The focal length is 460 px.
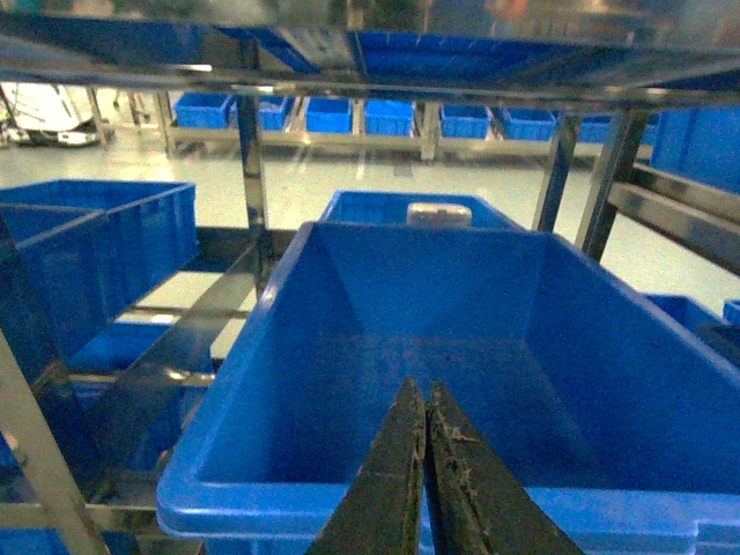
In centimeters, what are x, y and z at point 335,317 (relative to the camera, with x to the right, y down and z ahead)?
(-6.1, 4.4, 68.1)

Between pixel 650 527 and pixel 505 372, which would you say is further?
pixel 505 372

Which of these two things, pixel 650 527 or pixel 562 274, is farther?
pixel 562 274

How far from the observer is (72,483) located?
0.389 meters

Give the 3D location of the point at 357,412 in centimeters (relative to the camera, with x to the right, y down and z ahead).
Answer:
(-2.2, 14.4, 53.1)

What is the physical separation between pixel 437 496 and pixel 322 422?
1.468 ft

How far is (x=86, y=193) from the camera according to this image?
105.0 cm

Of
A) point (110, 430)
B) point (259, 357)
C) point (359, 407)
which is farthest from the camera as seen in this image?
point (359, 407)

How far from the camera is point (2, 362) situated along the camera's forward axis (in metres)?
0.314

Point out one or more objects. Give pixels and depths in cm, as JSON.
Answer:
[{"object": "round whitish translucent plate", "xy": [438, 214], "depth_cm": 92.1}]

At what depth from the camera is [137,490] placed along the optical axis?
42.4 centimetres

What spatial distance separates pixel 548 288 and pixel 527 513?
0.611 m

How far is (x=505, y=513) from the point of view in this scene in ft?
0.211

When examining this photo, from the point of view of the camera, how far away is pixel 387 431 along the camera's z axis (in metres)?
0.080

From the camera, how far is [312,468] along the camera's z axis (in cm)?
44.5

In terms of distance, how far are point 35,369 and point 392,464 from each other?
36.9 centimetres

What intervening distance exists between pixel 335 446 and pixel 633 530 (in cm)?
32.6

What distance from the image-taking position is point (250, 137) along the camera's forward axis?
96.6 centimetres
